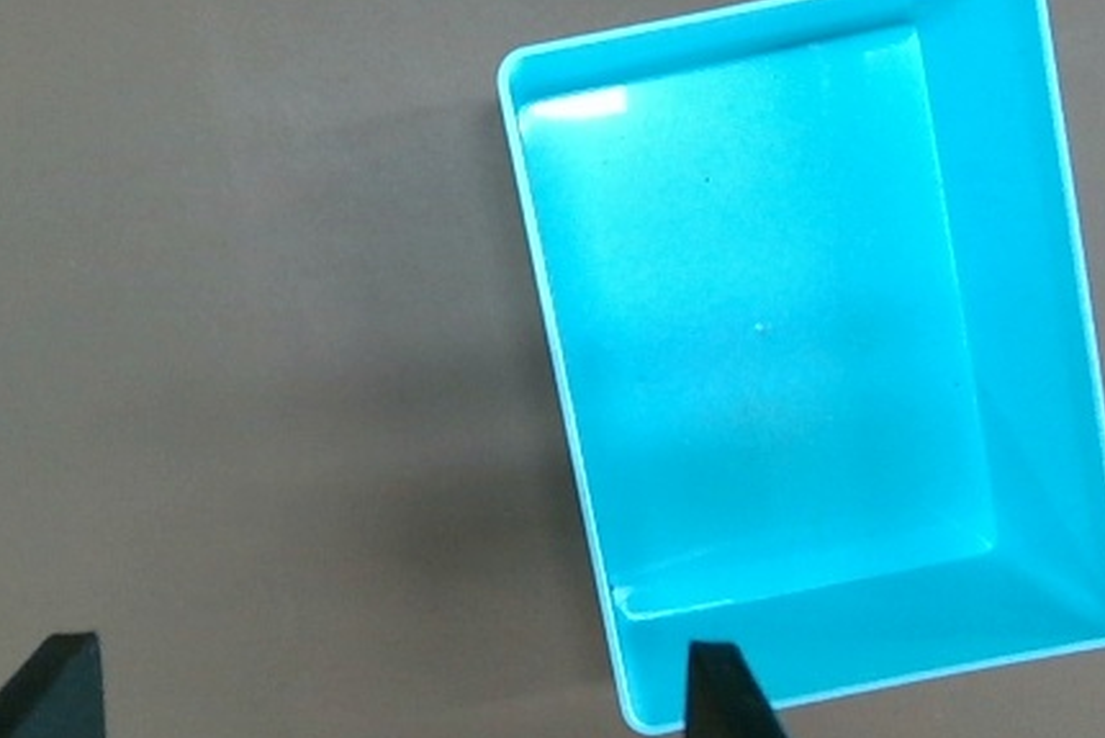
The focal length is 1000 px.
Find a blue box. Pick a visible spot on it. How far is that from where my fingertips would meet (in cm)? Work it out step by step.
Where the fingertips would meet: at (403, 667), depth ≈ 16.4 cm
Blue box: at (803, 225), depth ≈ 53.6 cm
Ahead = object depth − fingertip depth = 53.6 − 16.4 = 37.2 cm
Right of the fingertips ≈ 19.1 cm
Down from the fingertips ≈ -10.3 cm
Total distance = √(ahead² + right² + down²) = √(37.2² + 19.1² + (-10.3)²) = 43.1 cm
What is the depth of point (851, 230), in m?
0.536
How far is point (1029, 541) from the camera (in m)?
0.511
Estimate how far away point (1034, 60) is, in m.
0.434
